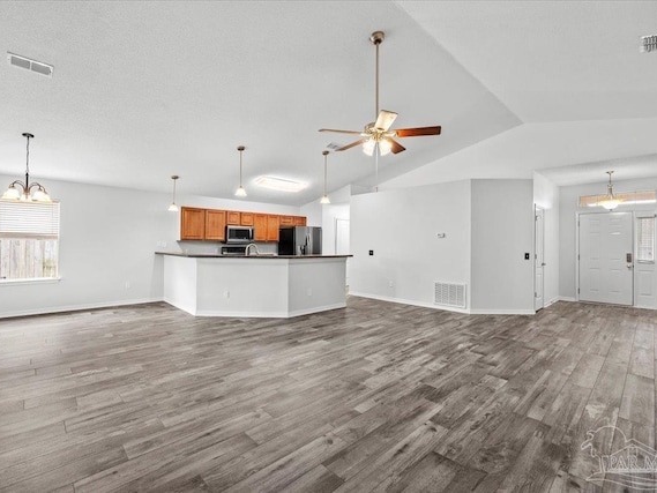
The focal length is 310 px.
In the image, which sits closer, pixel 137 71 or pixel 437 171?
pixel 137 71

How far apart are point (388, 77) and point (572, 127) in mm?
3288

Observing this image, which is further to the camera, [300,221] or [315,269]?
[300,221]

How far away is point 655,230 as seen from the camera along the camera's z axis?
21.0 ft

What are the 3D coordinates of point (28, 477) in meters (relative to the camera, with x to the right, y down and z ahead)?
(-1.61, 1.24, 1.64)

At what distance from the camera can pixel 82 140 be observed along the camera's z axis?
4.27 m

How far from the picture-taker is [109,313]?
559 cm

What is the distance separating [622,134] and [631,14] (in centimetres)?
315

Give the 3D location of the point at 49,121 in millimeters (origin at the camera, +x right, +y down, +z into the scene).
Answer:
(-3412, -1522, 3730)

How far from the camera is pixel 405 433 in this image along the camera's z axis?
2108 mm

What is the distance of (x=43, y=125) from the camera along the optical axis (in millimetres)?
3796

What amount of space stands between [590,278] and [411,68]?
667cm

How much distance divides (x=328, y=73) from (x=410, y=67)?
3.14 feet

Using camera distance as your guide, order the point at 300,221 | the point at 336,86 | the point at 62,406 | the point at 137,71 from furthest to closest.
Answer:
the point at 300,221
the point at 336,86
the point at 137,71
the point at 62,406

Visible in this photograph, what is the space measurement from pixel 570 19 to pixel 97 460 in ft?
14.9

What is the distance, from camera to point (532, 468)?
5.90 ft

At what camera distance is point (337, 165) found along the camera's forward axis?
259 inches

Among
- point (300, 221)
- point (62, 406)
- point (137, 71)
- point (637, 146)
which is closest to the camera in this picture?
point (62, 406)

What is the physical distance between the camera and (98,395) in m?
2.55

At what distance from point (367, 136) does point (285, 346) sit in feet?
8.54

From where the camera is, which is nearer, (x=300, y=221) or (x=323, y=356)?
(x=323, y=356)

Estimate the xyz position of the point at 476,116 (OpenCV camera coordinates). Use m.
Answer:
(2.36, -2.09, 5.04)

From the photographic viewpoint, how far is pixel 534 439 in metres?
2.07
